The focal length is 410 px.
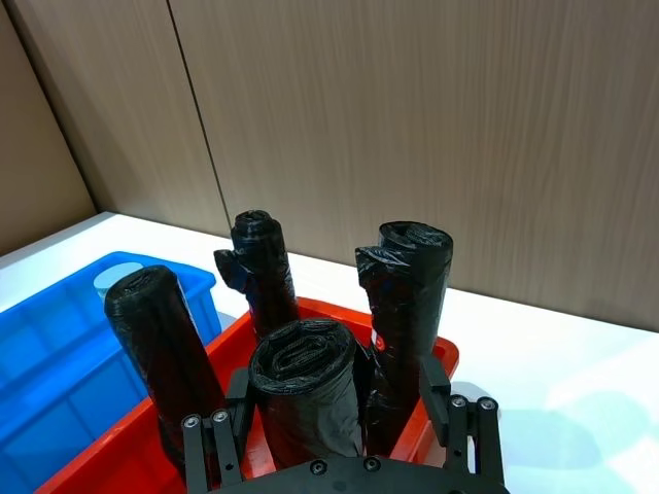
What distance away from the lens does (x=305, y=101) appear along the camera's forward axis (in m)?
0.459

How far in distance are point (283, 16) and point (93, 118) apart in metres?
0.467

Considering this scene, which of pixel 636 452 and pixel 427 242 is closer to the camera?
pixel 427 242

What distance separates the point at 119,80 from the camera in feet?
2.035

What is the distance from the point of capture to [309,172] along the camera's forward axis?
1.658 ft

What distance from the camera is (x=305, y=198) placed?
20.85 inches

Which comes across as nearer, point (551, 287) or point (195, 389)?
point (195, 389)

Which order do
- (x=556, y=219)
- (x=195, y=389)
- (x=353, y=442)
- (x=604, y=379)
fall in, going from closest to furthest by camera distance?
1. (x=353, y=442)
2. (x=195, y=389)
3. (x=604, y=379)
4. (x=556, y=219)

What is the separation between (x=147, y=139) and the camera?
0.655 metres

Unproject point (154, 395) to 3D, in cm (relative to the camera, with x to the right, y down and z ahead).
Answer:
(-10.6, 9.1, 24.9)

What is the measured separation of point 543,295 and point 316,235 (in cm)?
28.1

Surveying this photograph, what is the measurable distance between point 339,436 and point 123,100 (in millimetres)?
656

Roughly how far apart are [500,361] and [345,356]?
26.5 cm

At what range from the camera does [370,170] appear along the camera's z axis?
1.497ft

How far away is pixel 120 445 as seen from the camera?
0.259 metres

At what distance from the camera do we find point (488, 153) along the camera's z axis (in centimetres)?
37.7

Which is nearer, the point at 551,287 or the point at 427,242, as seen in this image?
the point at 427,242

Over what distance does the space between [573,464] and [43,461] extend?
1.241 feet

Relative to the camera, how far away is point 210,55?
1.647 feet

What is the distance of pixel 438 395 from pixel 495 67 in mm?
300

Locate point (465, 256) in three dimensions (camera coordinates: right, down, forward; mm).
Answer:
(151, 10, 441)

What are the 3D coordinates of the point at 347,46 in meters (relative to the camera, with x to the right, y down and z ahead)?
(0.020, -0.200, 0.401)

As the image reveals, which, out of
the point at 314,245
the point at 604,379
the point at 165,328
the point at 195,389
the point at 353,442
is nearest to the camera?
the point at 353,442
